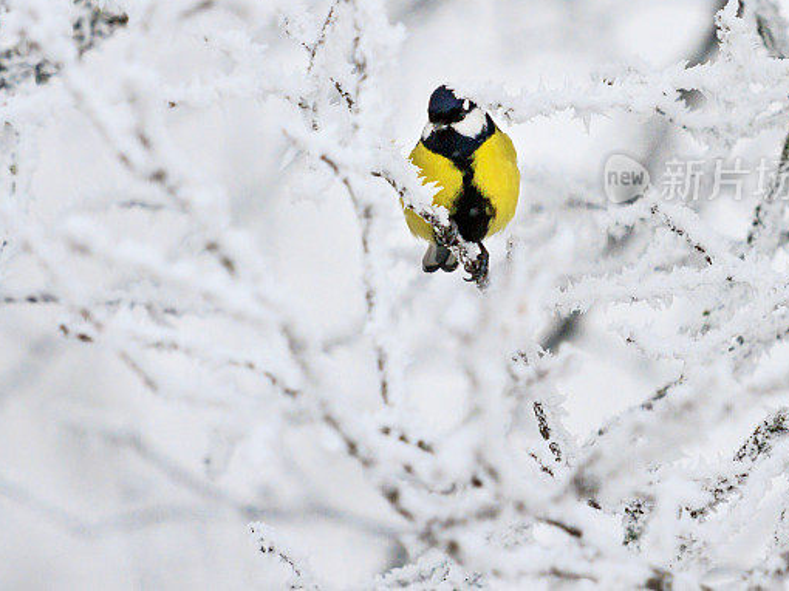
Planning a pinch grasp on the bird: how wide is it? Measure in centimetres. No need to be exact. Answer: 5 centimeters.
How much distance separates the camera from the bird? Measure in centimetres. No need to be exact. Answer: 54 centimeters.
